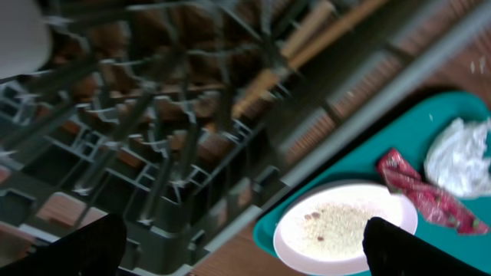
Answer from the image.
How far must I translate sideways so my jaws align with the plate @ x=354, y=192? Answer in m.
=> Right 0.131 m
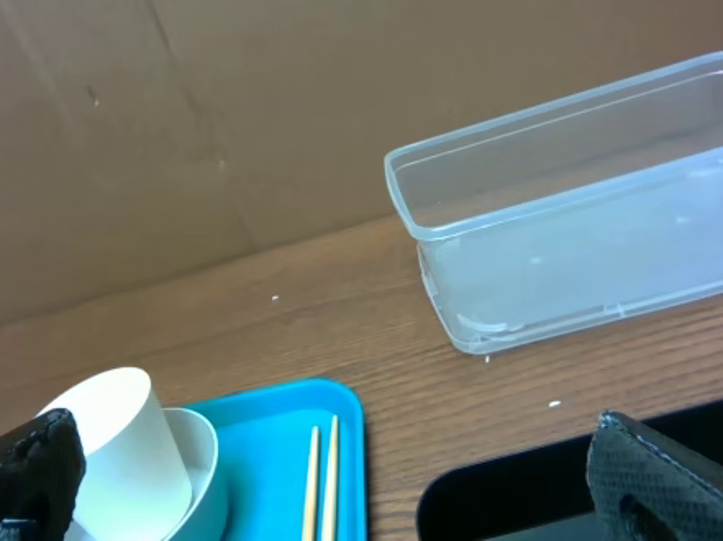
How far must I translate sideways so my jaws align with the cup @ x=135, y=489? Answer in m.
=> Left 0.105 m
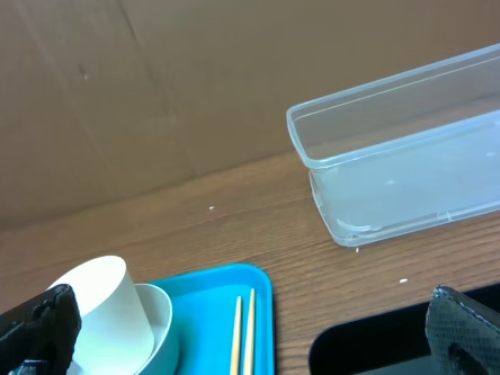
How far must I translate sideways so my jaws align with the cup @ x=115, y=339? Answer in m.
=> Left 0.105 m
